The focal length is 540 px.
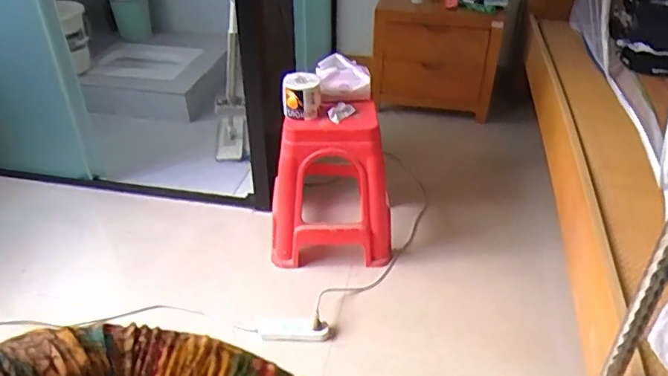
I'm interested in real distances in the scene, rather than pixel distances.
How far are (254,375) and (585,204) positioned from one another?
1.234m

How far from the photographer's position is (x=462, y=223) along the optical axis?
1.844 metres

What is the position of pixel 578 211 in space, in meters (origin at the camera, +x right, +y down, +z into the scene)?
(0.612, 0.059, 1.340)

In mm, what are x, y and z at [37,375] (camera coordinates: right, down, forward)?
(-132, 84, 239)

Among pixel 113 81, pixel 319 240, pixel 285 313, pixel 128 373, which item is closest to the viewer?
pixel 128 373

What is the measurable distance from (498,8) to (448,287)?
117.3 cm

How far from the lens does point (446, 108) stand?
2.362 m

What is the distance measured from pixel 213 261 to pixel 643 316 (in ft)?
3.672

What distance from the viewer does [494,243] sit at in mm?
1746

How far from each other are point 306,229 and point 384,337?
1.246ft

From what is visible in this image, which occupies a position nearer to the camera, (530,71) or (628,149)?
(628,149)

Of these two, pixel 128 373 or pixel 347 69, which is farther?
pixel 347 69

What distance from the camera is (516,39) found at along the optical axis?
7.916ft

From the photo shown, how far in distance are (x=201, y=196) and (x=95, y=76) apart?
922mm

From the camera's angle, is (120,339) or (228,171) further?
(228,171)

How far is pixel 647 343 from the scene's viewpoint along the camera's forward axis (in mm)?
890

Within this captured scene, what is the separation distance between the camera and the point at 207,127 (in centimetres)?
220.0

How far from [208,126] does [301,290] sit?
981mm

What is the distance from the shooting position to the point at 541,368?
128.0 centimetres

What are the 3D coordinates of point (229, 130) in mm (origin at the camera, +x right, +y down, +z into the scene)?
(-413, -228, 2115)

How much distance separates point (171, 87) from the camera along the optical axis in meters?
2.299

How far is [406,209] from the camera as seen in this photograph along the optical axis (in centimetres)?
187.4

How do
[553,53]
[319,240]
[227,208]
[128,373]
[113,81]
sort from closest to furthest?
[128,373]
[319,240]
[227,208]
[553,53]
[113,81]
